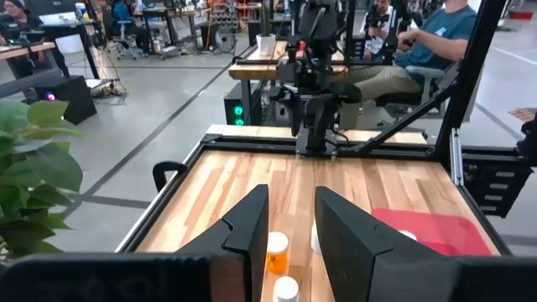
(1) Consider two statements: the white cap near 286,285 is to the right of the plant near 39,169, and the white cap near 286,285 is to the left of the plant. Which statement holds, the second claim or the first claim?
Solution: The first claim.
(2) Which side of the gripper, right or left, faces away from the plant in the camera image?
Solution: Right.
